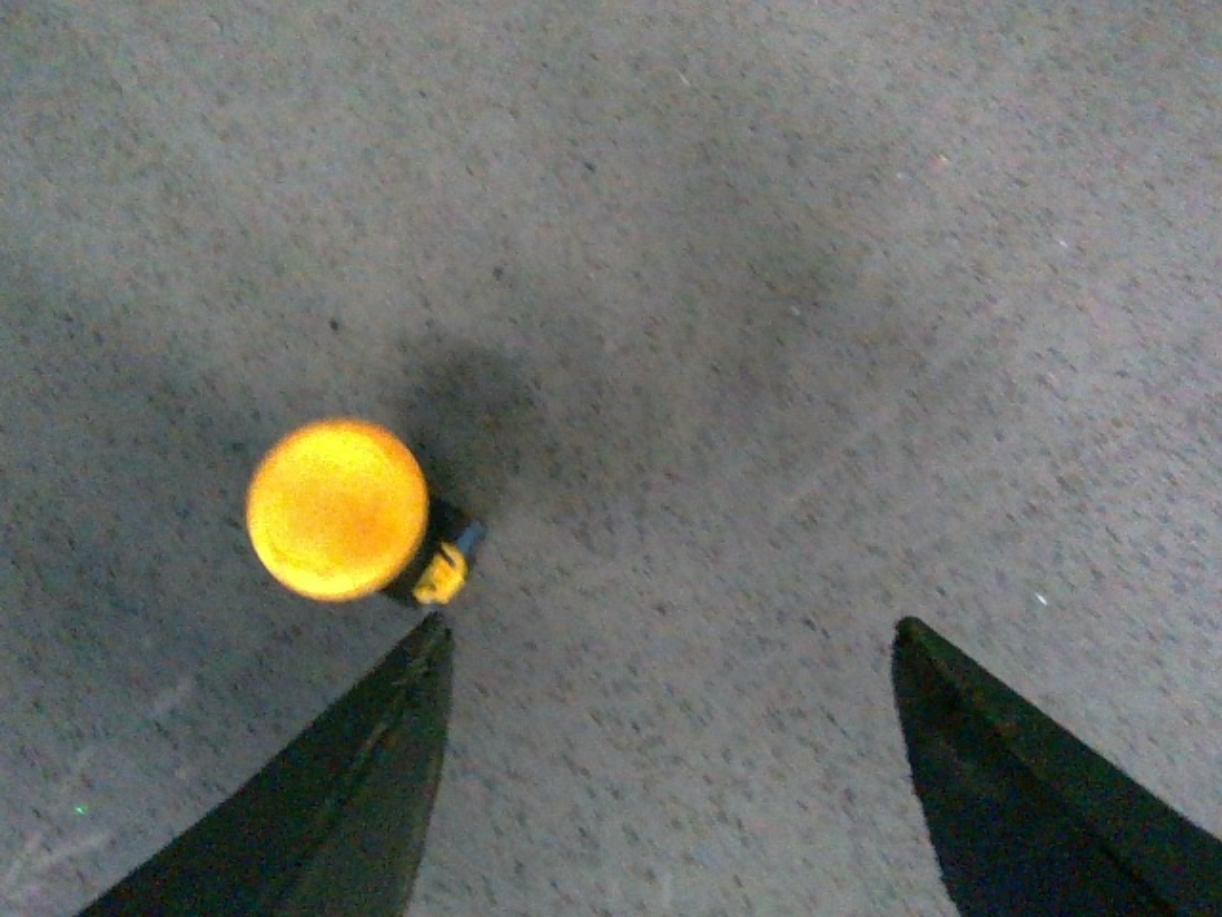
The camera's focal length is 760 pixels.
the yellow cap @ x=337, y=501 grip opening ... 3.7 cm.
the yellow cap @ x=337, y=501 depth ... 15.6 cm.
